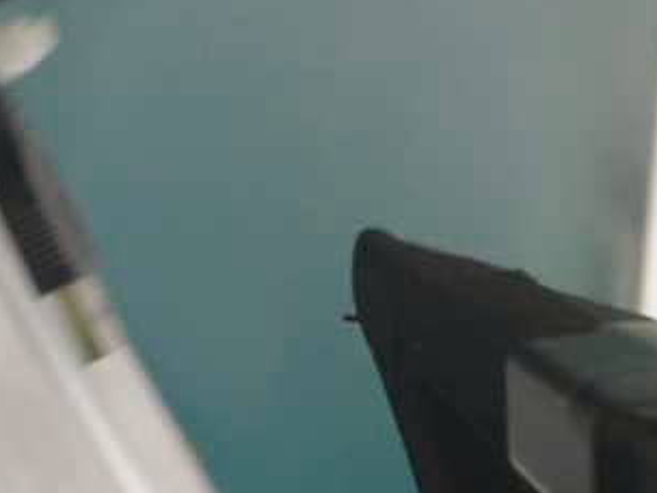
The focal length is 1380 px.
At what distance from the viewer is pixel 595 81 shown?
450 millimetres

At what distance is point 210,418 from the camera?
0.306 meters

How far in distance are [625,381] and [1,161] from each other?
0.410 ft

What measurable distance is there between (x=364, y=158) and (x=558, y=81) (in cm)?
10.0

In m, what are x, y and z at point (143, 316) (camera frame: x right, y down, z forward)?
(-0.040, 0.015, 0.298)

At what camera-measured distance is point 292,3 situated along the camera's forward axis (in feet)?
1.161

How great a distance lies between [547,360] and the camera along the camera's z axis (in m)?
0.109

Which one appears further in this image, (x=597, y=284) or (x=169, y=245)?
(x=597, y=284)

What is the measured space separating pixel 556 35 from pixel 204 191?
165 millimetres

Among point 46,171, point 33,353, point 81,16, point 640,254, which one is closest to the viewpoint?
point 46,171

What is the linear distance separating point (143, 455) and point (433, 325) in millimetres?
130

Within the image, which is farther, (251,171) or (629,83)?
(629,83)

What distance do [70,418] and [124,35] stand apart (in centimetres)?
10.1

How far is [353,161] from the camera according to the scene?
14.08 inches

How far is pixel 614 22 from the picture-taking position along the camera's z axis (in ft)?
1.530

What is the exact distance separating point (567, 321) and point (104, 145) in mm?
195

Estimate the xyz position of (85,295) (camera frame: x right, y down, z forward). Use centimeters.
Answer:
(-3.7, 0.7, 20.7)

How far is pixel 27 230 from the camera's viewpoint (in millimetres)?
202

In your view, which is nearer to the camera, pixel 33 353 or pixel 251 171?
pixel 33 353

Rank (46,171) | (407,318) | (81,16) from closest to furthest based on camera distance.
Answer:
(407,318) < (46,171) < (81,16)

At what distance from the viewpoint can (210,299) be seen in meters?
0.313

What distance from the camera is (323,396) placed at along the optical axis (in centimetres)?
33.3

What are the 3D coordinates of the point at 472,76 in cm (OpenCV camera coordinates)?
(4.1, -4.9, 40.2)
